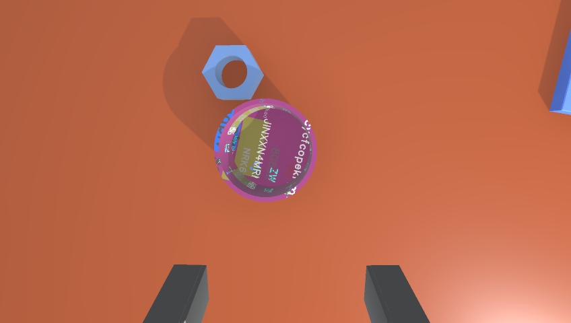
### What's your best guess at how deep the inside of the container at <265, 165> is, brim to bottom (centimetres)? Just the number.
2.9

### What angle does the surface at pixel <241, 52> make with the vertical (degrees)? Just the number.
90

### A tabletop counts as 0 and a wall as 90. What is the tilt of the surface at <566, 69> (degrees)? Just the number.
90

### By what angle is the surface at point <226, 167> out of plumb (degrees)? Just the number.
2

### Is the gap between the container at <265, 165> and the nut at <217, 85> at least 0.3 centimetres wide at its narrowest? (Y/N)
Y.

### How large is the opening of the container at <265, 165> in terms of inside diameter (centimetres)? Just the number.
5.4

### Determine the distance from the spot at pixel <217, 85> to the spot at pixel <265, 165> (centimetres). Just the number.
6.0

